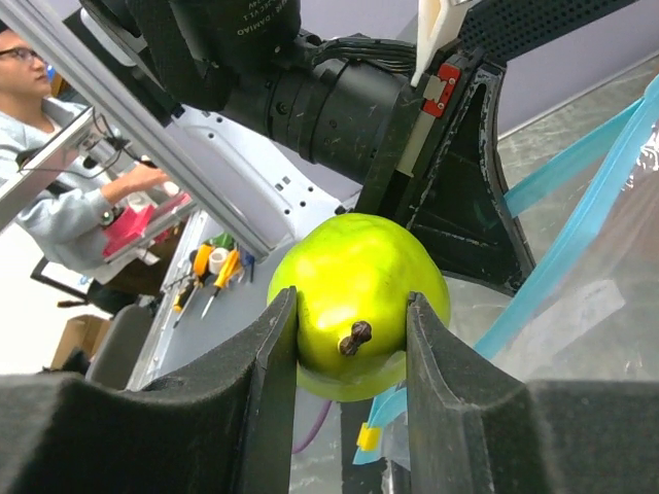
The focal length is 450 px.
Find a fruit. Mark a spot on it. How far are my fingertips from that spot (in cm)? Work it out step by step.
Where the fingertips would meet: pixel (356, 301), depth ≈ 14.9 cm
Fruit: pixel (357, 265), depth ≈ 13.7 cm
Ahead = object depth - fingertip depth = 13.7 - 14.9 = -1.2 cm
Right of the fingertips ≈ 0.1 cm
Down from the fingertips ≈ -1.3 cm
Straight-line distance = √(ahead² + right² + down²) = √((-1.2)² + 0.1² + (-1.3)²) = 1.8 cm
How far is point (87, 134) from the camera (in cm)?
85.2
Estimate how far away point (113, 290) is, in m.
1.629
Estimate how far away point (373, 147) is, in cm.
20.2
